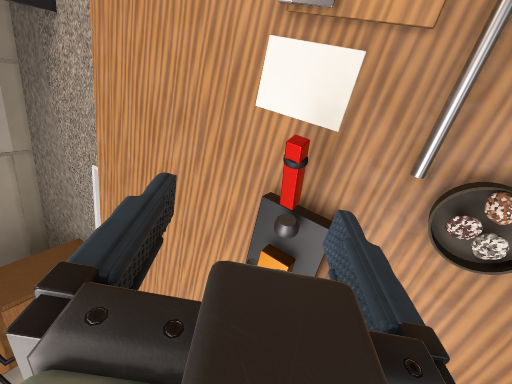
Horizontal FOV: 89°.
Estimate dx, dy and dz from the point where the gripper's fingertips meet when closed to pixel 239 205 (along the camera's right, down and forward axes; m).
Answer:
(-0.030, 0.014, 0.336)

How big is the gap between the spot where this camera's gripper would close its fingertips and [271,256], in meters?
0.250

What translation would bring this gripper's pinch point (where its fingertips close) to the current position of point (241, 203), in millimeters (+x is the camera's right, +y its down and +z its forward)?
(-26, 10, 332)

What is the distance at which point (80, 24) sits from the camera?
1.931 metres

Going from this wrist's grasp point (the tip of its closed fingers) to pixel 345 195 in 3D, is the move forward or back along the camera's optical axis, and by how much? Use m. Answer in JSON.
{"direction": "forward", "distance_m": 0.220}

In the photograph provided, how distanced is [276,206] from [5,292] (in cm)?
295.5

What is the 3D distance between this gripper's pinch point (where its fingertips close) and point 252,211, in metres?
0.323

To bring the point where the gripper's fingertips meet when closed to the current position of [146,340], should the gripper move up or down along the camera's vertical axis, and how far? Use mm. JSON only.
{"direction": "down", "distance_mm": 21}

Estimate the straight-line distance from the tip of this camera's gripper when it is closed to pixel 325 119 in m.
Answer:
0.253

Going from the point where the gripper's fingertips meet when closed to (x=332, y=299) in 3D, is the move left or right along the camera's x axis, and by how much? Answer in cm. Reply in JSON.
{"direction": "right", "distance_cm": 1.6}

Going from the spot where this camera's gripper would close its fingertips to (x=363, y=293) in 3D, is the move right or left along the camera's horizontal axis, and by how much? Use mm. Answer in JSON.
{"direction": "right", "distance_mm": 44}

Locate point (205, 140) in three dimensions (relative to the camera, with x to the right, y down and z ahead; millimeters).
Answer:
(-96, -98, 498)

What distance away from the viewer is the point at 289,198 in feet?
1.057

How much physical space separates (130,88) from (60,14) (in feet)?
7.348

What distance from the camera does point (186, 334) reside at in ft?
0.201

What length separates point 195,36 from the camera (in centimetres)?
45.0

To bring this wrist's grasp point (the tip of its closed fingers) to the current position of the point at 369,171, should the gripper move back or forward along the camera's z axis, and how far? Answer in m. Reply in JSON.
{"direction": "forward", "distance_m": 0.193}

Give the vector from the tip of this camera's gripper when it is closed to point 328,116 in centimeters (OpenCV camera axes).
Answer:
(10.0, -11.6, 20.1)

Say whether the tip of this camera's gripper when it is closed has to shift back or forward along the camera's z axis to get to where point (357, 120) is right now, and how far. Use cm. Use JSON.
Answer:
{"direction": "forward", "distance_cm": 18.5}

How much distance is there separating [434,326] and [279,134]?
347 mm
